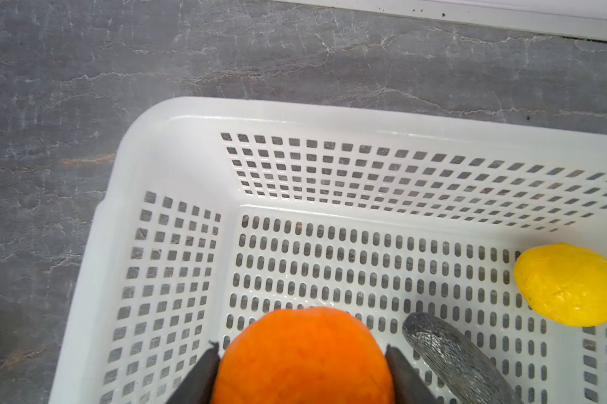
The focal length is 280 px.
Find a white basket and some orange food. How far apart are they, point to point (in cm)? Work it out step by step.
White basket: at (163, 124), depth ~ 15.9 cm
Orange food: at (302, 397), depth ~ 6.8 cm
Difference across the image ~ 11.7 cm
Depth difference = 15.9 - 6.8 = 9.1 cm
Total distance = sqrt(difference across the image**2 + depth difference**2) = sqrt(11.7**2 + 9.1**2) = 14.8 cm
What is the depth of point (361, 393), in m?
0.071
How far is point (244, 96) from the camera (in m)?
0.274
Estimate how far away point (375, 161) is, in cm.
17.5
